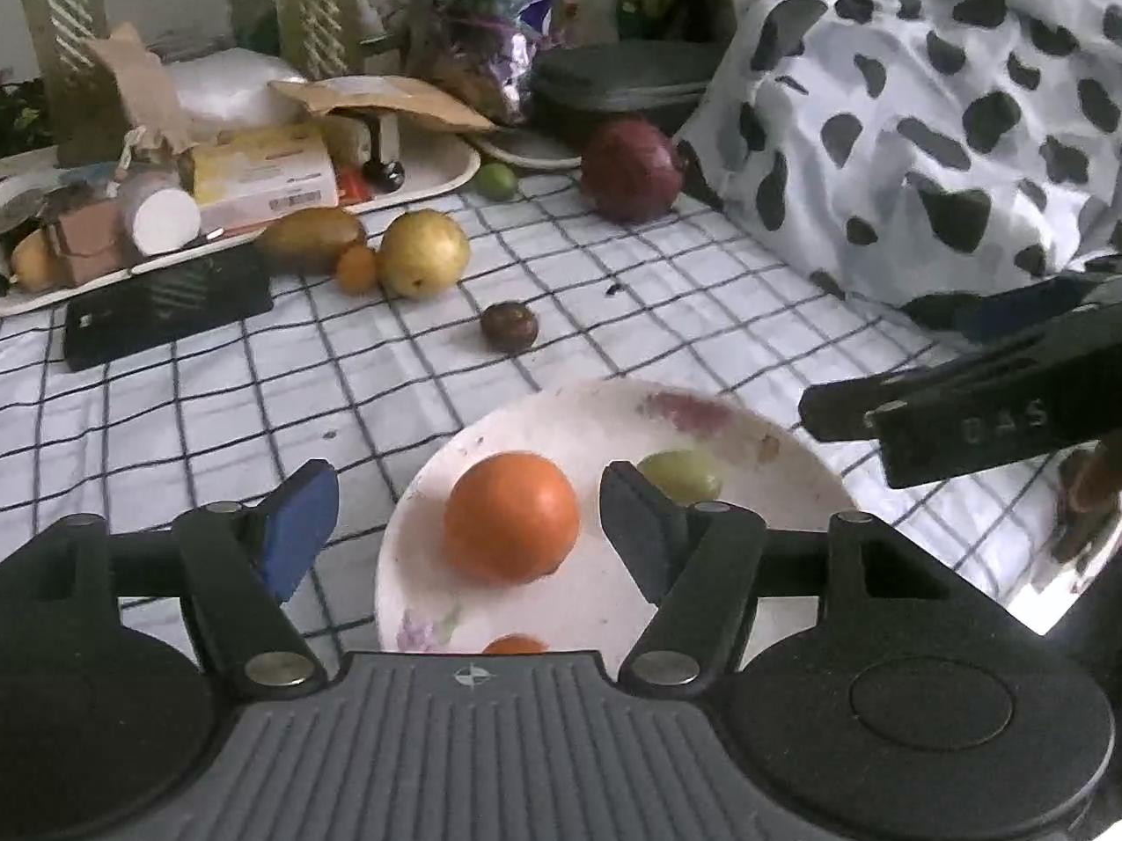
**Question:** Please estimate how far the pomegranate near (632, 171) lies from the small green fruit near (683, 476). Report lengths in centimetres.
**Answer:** Roughly 25.0 cm.

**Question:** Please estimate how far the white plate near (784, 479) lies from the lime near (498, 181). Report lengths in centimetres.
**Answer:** Roughly 31.5 cm.

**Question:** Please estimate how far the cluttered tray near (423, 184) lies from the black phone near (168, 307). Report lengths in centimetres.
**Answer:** Roughly 22.9 cm.

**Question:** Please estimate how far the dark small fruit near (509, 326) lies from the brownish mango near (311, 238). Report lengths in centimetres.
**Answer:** Roughly 14.7 cm.

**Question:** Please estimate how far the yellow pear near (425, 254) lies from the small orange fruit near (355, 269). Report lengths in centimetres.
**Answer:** Roughly 5.2 cm.

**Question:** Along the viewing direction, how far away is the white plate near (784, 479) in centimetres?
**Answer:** Roughly 26.7 cm.

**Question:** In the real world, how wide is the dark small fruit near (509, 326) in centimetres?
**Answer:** Roughly 3.3 cm.

